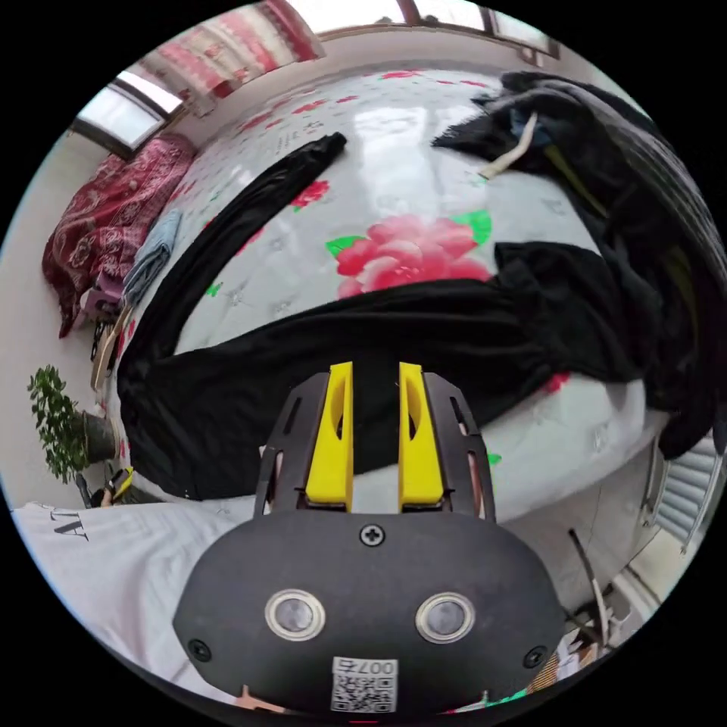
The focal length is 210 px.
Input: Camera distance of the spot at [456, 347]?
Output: 22.0 centimeters
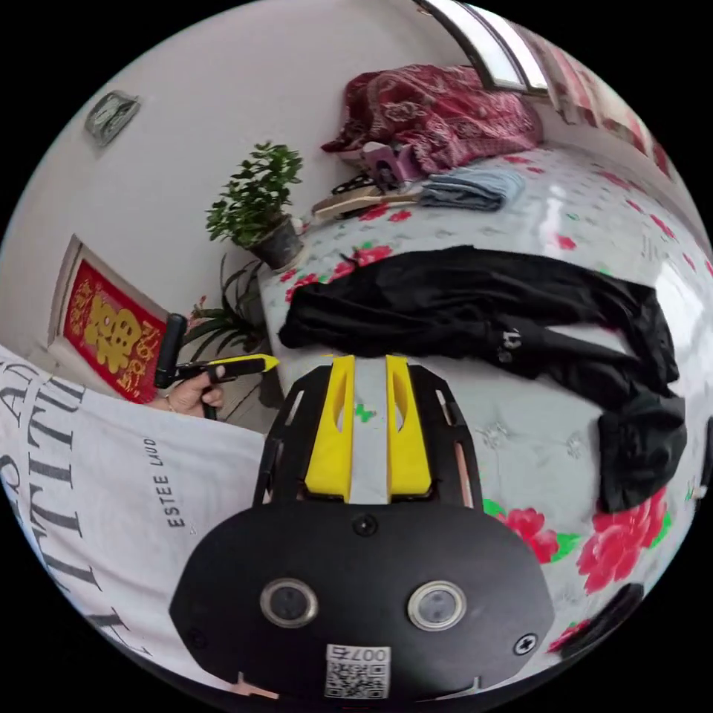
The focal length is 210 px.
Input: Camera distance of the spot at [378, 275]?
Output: 39.0 centimeters
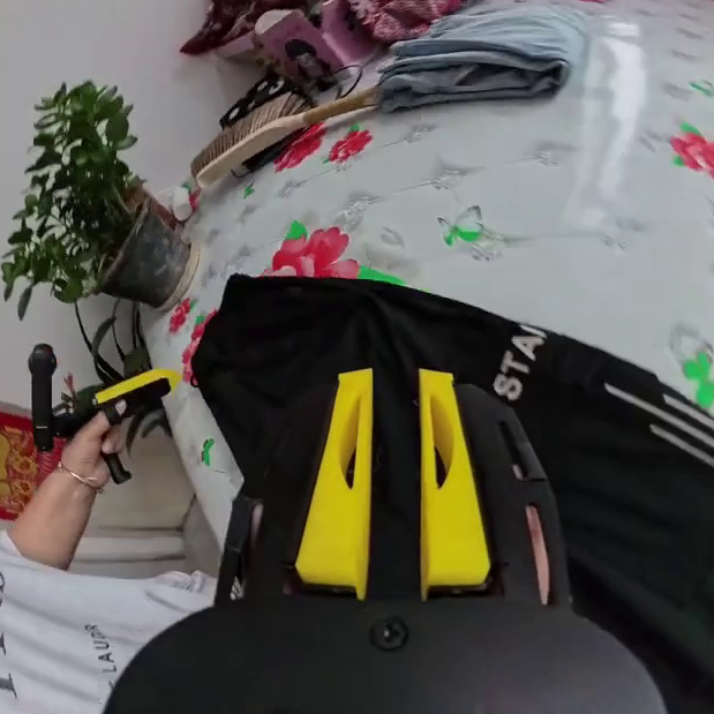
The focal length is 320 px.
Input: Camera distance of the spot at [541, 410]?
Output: 19.7 centimeters
